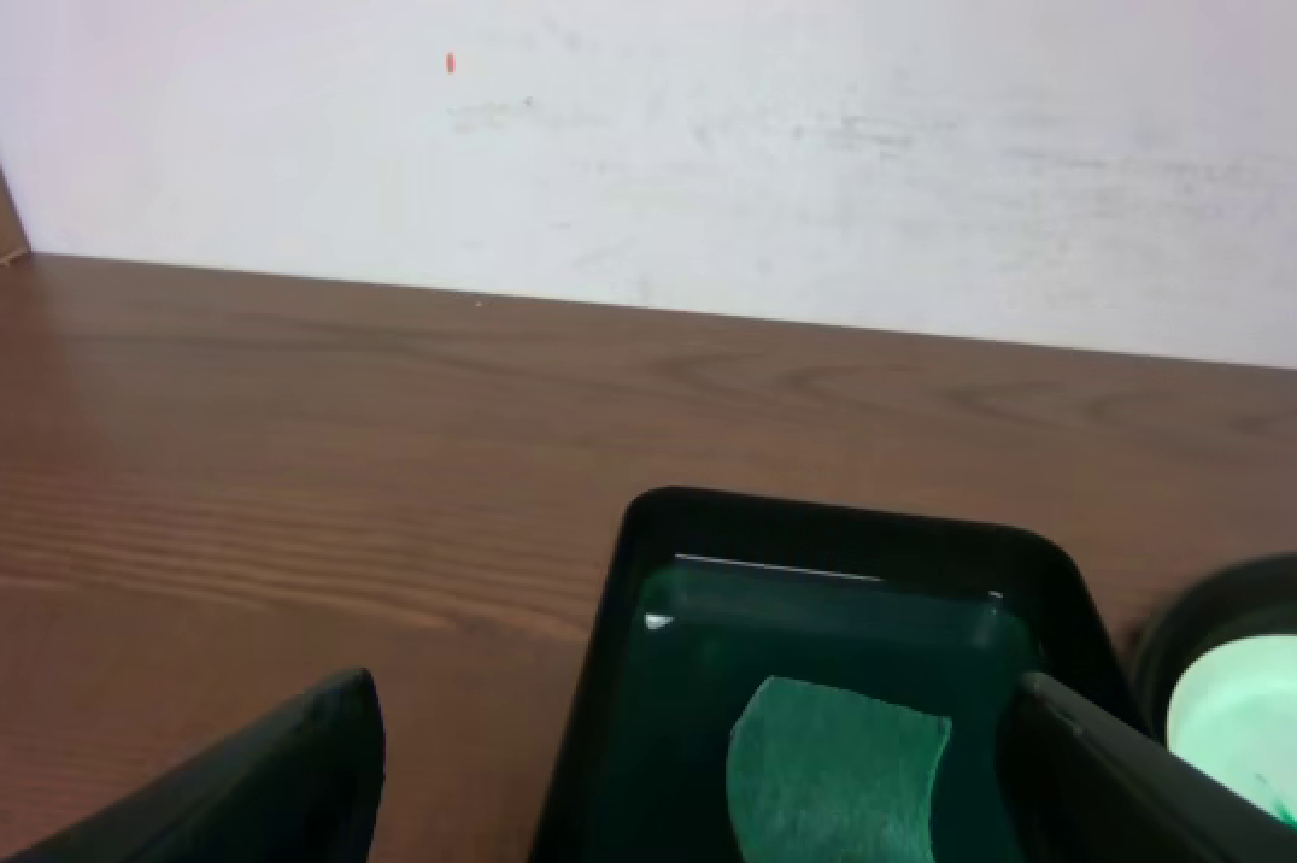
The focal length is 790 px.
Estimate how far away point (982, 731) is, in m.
0.291
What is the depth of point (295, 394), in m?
0.475
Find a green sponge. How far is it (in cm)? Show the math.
Pixel: (835, 750)
Edge pixels: (726, 767), (929, 792)
Size in the image = sqrt((929 - 726)^2 + (792 - 767)^2) = 205 px
True size: about 6.2 cm
Distance = focal length * true size / size in the image = 790 * 6.2 / 205 = 23.9 cm
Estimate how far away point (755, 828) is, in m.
0.229
